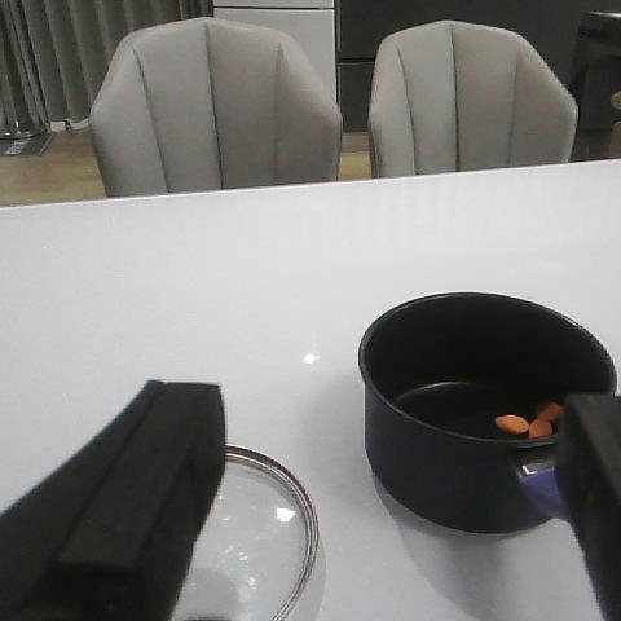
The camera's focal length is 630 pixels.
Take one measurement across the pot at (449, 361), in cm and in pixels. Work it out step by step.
Physical size ≈ 16.9 cm
Opposite edges: (423, 516), (516, 299)
Apparent size = √((516 − 423)² + (516 − 299)²) = 236 px
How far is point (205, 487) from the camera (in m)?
0.098
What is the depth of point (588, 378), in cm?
43.4
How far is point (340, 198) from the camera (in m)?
0.900
